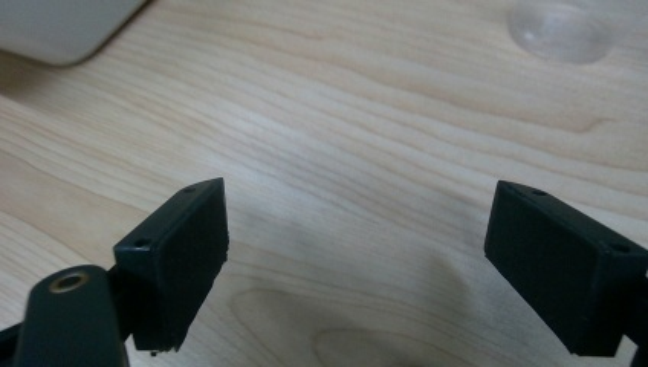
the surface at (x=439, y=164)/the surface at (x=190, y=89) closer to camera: surface at (x=439, y=164)
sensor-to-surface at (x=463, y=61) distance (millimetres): 161
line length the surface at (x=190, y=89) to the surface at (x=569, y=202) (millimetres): 168
